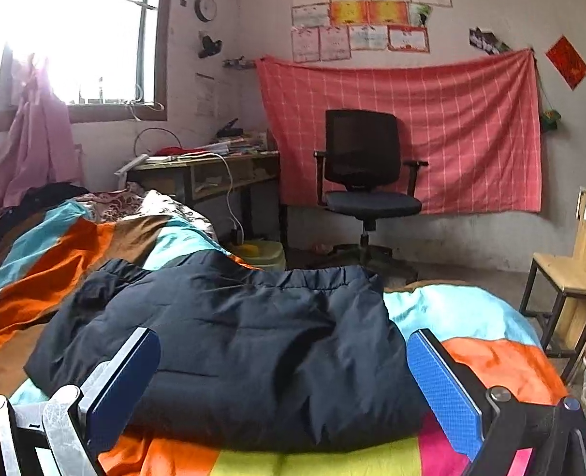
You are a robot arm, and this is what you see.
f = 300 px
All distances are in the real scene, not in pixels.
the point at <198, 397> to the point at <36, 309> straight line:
50cm.
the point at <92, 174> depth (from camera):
98cm.
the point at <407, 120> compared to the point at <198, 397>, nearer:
The point at <198, 397>.
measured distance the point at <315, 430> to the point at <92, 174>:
119cm.
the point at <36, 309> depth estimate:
45cm.
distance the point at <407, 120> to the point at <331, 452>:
185cm.
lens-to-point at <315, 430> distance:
24cm.
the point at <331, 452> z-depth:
25cm.
